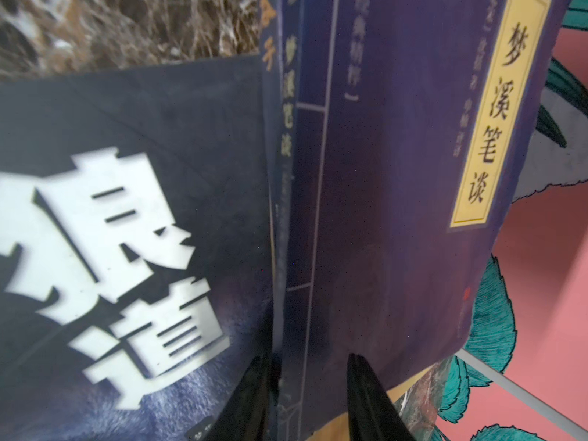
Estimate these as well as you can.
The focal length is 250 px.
- how far behind the surface at (143, 329), depth-wise, is the surface at (426, 385)?
- 0.257 meters.
- Compute the norm of the vector from the surface at (449, 319) to the top navy book located at (396, 191).
- 0.094 meters.
- depth from camera for the top navy book located at (396, 191)
- 0.088 meters.
